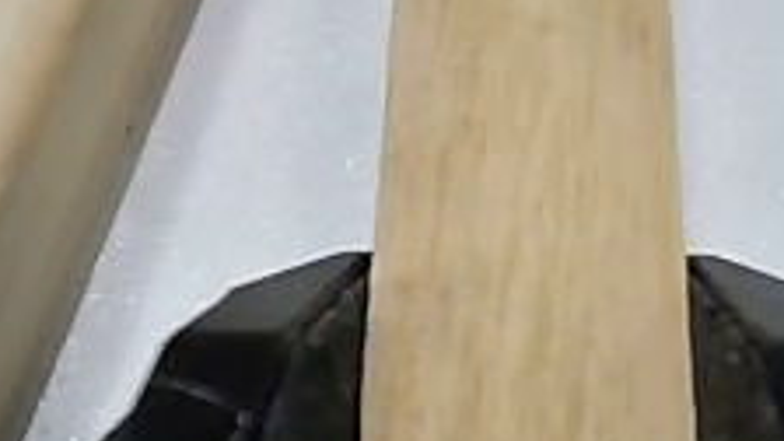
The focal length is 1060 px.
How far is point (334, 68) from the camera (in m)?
0.109
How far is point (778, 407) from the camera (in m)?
0.070
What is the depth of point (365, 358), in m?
0.086
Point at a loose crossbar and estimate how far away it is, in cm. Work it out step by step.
Position in the image: (516, 194)
Edges: (376, 229), (680, 229)
Span in pixels = 680 − 376 = 304 px
True span ≈ 2.6 cm
Distance = focal length × true span / span in pixels = 1060 × 2.6 / 304 = 9.1 cm
